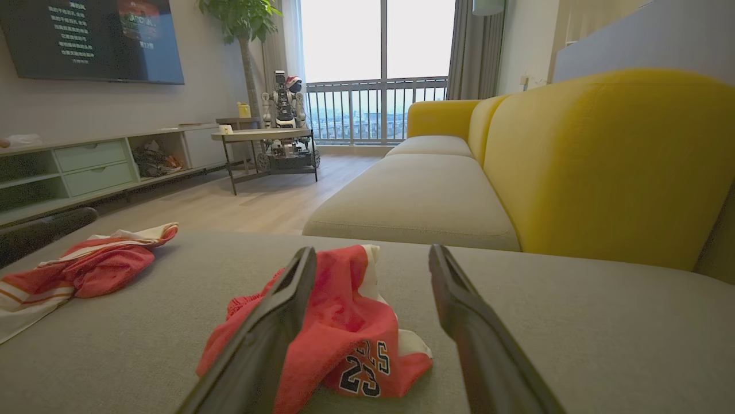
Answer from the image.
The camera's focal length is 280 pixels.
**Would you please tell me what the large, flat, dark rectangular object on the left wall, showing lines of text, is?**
A television screen.

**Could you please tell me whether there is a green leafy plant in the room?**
Yes, there is.

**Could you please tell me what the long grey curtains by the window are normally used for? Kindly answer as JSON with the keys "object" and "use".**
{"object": "curtains", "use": "covering a window to block light and give privacy"}

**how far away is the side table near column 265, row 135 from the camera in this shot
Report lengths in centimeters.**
Approximately 214.5 centimeters.

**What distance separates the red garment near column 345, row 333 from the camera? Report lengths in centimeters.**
Approximately 21.6 centimeters.

